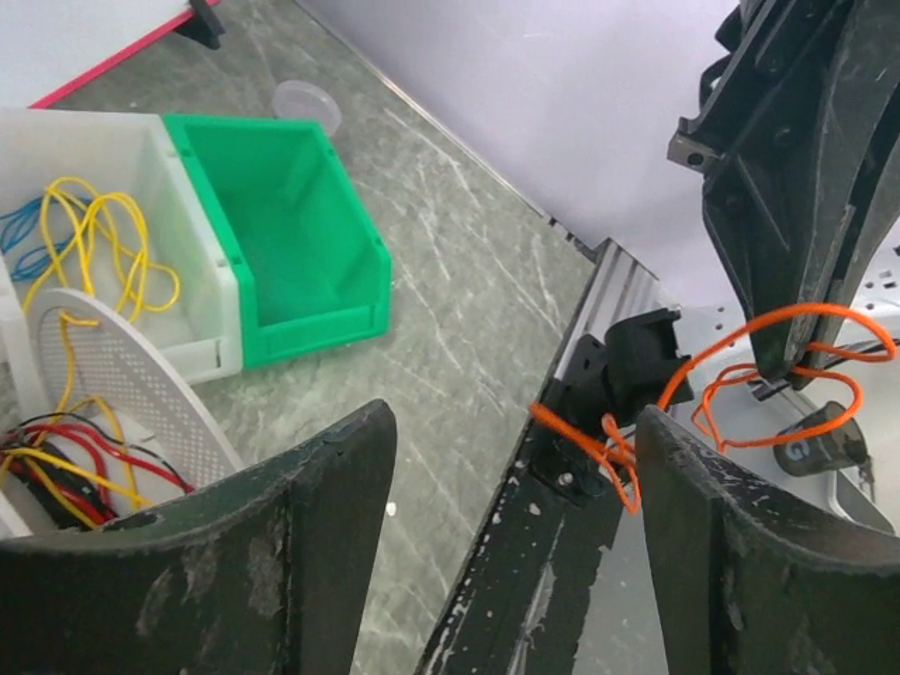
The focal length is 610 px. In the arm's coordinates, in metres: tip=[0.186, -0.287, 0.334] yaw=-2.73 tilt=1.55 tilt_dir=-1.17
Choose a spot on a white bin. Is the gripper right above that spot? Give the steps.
White bin: at (200, 269)
Spot straight below the gripper: (216, 636)
Gap right in the image ≈ -0.088 m
Gap up in the image ≈ 0.203 m
Image right, in the arm's axes = (cos(yaw), sin(yaw)) = (cos(-2.73), sin(-2.73)) = (-0.916, -0.400)
Image up, in the arm's axes = (-sin(yaw), cos(yaw)) = (0.400, -0.916)
Move = gap right · image right + gap up · image up = -0.088 · (-0.916, -0.400) + 0.203 · (0.400, -0.916) = (0.162, -0.151) m
New position = tip + move = (0.186, -0.287) + (0.162, -0.151) = (0.348, -0.438) m
Length of the move = √(0.162² + (-0.151)²) = 0.221 m
Lined up (within 0.02 m)? 0.221 ≥ 0.02, so no
